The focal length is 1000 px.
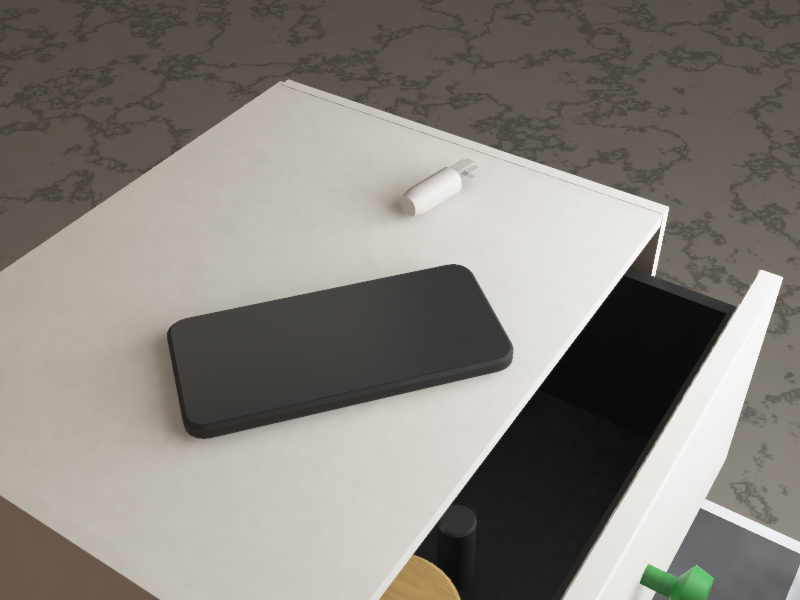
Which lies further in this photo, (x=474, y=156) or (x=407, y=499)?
(x=474, y=156)

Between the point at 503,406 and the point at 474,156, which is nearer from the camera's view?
the point at 503,406

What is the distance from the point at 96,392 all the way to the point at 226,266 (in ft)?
0.32

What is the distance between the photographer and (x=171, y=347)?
1.460ft

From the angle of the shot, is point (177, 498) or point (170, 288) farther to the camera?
point (170, 288)

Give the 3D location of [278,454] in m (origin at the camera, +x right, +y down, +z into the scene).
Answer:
(-0.049, 0.063, 0.409)

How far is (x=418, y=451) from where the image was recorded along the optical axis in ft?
1.34

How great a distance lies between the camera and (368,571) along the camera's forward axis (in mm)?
367

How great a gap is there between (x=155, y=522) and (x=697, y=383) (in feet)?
0.79

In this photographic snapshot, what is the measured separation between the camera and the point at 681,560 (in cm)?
65.8

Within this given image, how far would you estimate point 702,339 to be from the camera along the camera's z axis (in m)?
0.54

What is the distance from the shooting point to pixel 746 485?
1169 millimetres

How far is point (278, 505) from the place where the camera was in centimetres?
39.0

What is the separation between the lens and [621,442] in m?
0.61

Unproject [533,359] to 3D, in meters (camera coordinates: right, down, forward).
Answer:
(0.060, 0.027, 0.448)

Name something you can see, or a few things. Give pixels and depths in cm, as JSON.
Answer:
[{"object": "cylinder", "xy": [457, 544], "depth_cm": 50.5}, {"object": "phone", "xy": [333, 349], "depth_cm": 44.2}]

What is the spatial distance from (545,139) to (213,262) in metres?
1.30

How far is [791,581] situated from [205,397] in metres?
0.39
